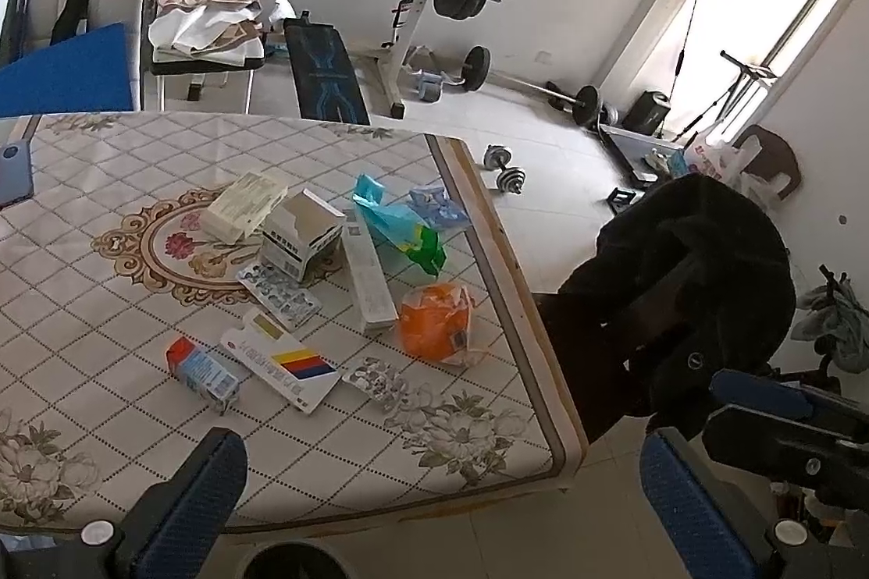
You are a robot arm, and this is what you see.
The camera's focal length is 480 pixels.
For the black garment @ (680, 291) to get to the striped flat box @ (287, 367), it must be dragged across the image to the left.
compared to the orange bag @ (437, 314), the black garment @ (680, 291) is more to the right in this shot.
the depth move for the striped flat box @ (287, 367) to reach the black garment @ (680, 291), relative to the camera, is farther
